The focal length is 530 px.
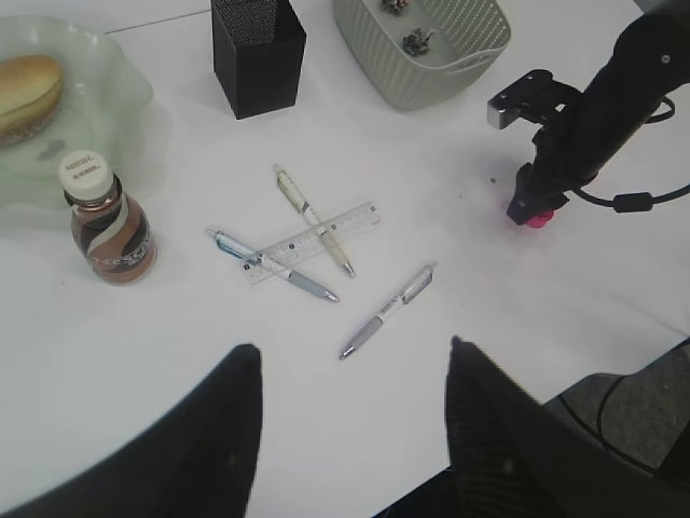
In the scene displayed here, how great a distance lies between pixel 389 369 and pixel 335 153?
0.245 m

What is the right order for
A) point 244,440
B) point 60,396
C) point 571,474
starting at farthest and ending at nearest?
point 60,396
point 244,440
point 571,474

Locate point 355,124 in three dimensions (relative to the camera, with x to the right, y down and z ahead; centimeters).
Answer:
(1.1, -13.6, 62.0)

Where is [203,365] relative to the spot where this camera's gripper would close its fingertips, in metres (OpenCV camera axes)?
(-0.132, 0.081, 0.361)

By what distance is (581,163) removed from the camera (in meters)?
0.468

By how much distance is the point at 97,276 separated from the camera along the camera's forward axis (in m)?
0.493

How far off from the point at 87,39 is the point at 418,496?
21.41 inches

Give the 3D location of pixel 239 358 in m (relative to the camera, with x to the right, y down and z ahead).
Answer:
(-0.022, 0.024, 0.108)

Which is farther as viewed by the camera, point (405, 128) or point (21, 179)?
point (405, 128)

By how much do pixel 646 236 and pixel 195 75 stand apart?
0.562 metres

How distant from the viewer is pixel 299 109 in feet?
2.009

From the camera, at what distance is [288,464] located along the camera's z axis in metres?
0.464

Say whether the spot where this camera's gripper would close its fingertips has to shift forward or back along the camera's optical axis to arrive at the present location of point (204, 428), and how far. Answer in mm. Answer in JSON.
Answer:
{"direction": "back", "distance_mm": 38}

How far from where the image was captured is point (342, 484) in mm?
467

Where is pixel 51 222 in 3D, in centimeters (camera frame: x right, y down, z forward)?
(-27.8, -1.7, 50.5)

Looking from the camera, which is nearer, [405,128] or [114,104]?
[114,104]

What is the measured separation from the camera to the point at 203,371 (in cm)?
47.9

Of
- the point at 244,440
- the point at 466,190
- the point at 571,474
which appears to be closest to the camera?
the point at 571,474

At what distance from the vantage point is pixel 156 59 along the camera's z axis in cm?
59.9

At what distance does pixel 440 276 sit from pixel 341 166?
0.537 feet

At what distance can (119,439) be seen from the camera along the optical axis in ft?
1.462

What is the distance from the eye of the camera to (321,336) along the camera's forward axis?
513 millimetres

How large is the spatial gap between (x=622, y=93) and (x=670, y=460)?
1.245ft

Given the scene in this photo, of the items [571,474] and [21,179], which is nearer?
[571,474]

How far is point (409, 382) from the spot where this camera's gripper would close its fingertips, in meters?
0.411

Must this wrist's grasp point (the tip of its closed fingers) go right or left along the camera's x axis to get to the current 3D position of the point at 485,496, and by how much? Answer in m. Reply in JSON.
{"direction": "right", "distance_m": 0.022}

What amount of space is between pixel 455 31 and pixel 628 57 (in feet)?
1.058
